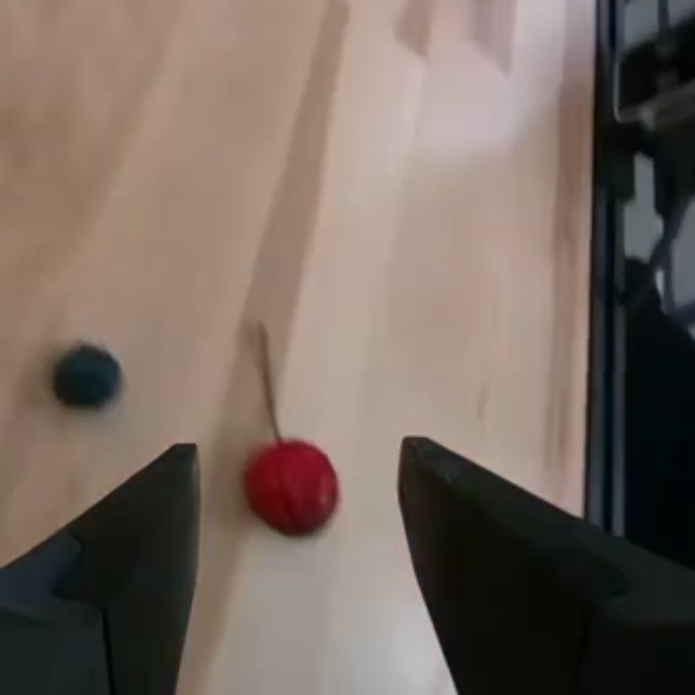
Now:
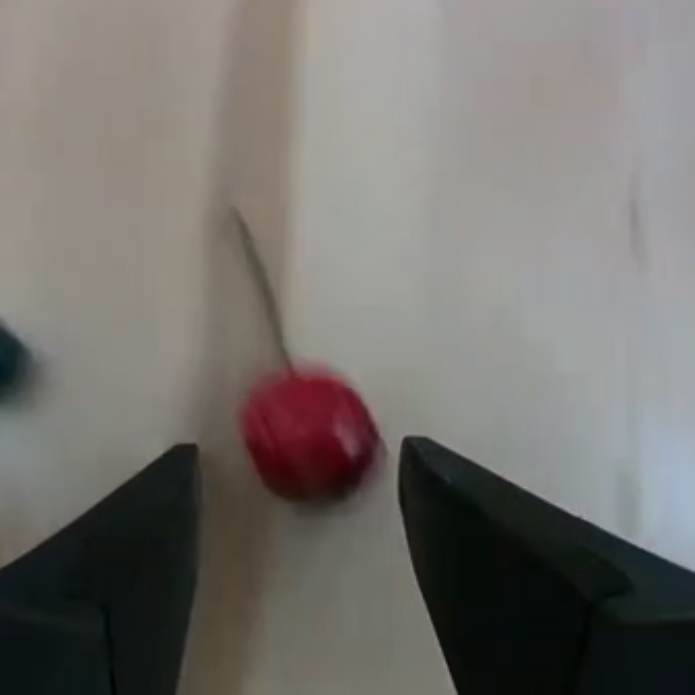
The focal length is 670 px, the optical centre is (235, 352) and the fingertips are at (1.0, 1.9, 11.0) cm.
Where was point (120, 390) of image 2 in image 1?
[168, 428]
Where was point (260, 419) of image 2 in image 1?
[256, 469]
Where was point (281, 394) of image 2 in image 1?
[274, 454]
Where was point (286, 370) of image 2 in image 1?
[277, 441]
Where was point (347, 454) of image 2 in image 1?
[319, 500]
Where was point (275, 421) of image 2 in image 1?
[268, 471]
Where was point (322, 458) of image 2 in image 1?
[307, 502]
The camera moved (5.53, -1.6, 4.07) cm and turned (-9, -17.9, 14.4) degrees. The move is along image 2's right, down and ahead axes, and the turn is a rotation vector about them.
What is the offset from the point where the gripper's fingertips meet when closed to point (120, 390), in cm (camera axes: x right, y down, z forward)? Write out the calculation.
Same point in image 1: (168, 428)
Lens distortion: small
Without the rotation = (168, 428) rotated by (9, 17.9, -14.4) degrees = (386, 311)
Parallax in x = 386 − 120 = 266 px
Pixels from centre = 386 − 235 = 151 px
Depth = (focal length × move right − pixels from centre × move ahead) ÷ parallax = (670 × 5.53 − 151 × 4.07) ÷ 266 = (3705.1 − 614.57) ÷ 266 = 3090.53 ÷ 266 = 11.6 cm
Right of the camera = (x − centre x) × depth ÷ focal length = (120 − 235) × 11.6 ÷ 670 = -2.0 cm
Down from the camera = (y − centre y) × depth ÷ focal length = (390 − 352) × 11.6 ÷ 670 = 0.7 cm
Offset = (right, down, depth) − fingertips = (-2.0, 0.7, 11.6) − (1.0, 1.9, 11.0) = (-3.0, -1.2, 0.6) cm
Between the fingers? maybe
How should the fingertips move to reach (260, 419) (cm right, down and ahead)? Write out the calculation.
Same point in image 1: (256, 469)
Lens distortion: small
Without the rotation = (256, 469) rotated by (9, 17.9, -14.4) degrees = (488, 330)
Parallax in x = 488 − 260 = 228 px
Pixels from centre = 488 − 235 = 253 px
Depth = (focal length × move right − pixels from centre × move ahead) ÷ parallax = (670 × 5.53 − 253 × 4.07) ÷ 228 = (3705.1 − 1029.71) ÷ 228 = 2675.39 ÷ 228 = 11.7 cm
Right of the camera = (x − centre x) × depth ÷ focal length = (260 − 235) × 11.7 ÷ 670 = 0.4 cm
Down from the camera = (y − centre y) × depth ÷ focal length = (419 − 352) × 11.7 ÷ 670 = 1.2 cm
Offset = (right, down, depth) − fingertips = (0.4, 1.2, 11.7) − (1.0, 1.9, 11.0) = (-0.6, -0.7, 0.7) cm
Between the fingers? maybe
